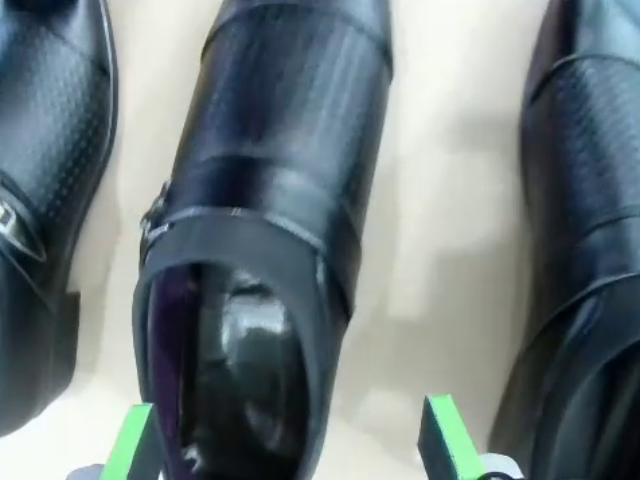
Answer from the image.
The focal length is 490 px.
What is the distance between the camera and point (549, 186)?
17.8 cm

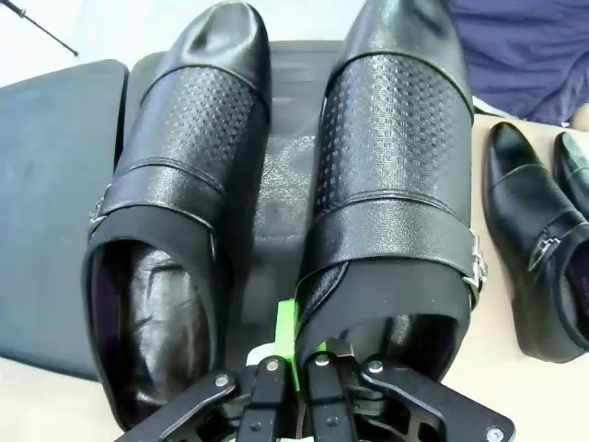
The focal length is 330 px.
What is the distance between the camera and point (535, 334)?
25.8 cm

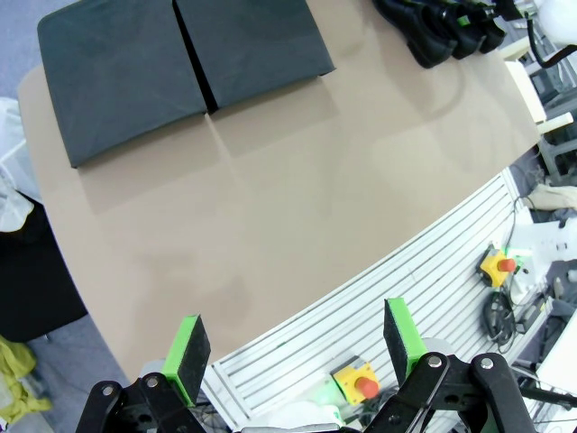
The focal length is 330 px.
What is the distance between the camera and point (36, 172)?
40.5 cm

